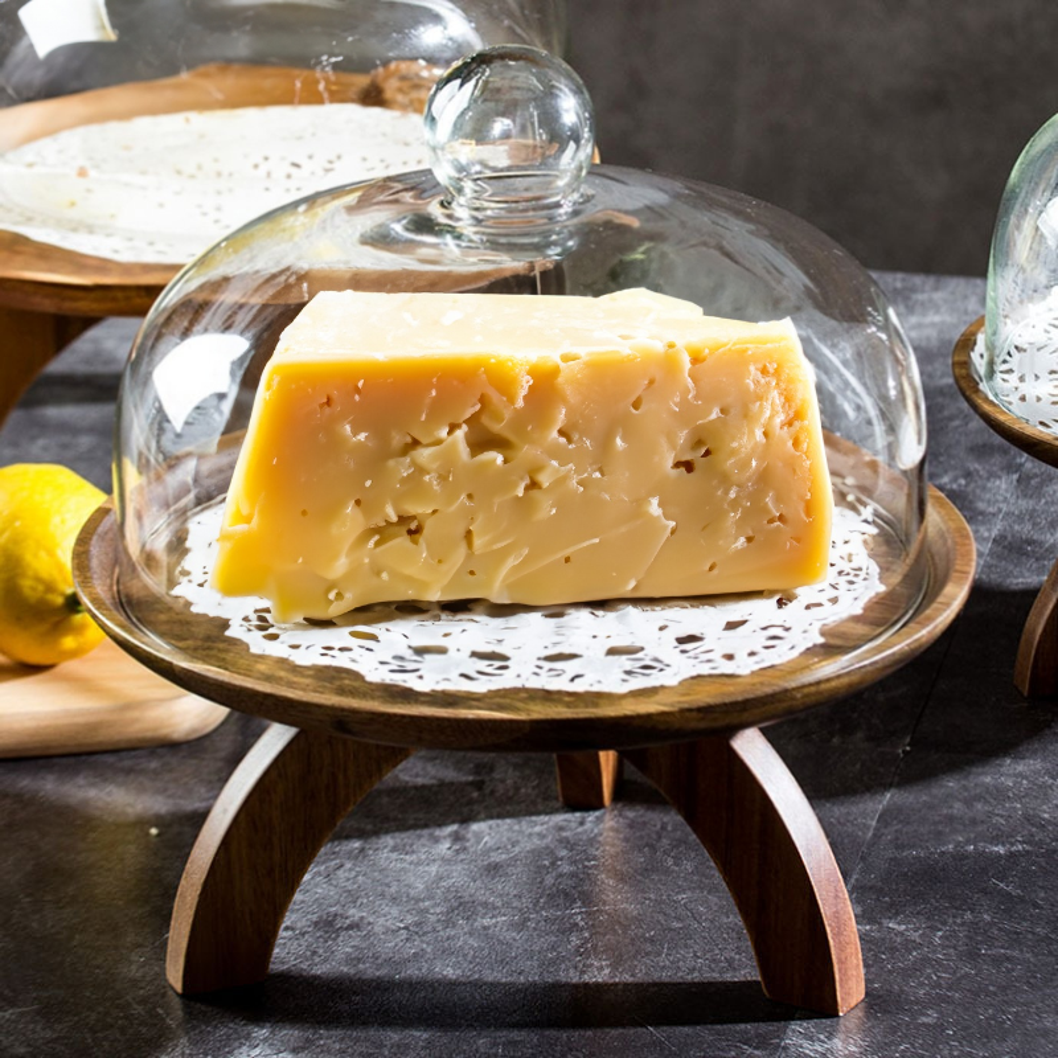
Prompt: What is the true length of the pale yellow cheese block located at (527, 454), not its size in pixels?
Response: 7.1 inches.

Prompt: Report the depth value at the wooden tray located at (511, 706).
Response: 27.1 inches.

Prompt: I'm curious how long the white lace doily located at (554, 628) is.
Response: 8.3 inches.

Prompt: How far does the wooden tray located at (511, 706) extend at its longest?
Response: 9.1 inches.

